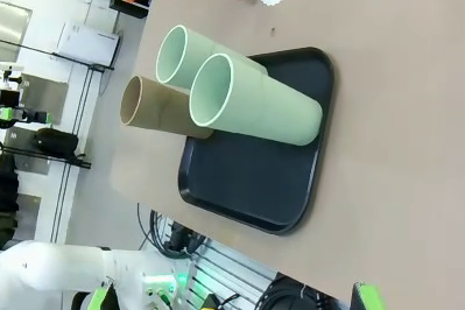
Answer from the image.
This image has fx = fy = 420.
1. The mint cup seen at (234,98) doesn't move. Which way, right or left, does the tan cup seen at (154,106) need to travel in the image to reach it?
right
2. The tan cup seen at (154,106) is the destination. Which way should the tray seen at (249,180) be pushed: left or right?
left
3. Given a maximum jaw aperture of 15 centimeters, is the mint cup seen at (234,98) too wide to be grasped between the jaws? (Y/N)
N.
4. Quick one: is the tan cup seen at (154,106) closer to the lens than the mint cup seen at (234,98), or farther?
farther
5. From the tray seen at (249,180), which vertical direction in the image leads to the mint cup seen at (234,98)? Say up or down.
up
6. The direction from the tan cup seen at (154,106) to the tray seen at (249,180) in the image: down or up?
down
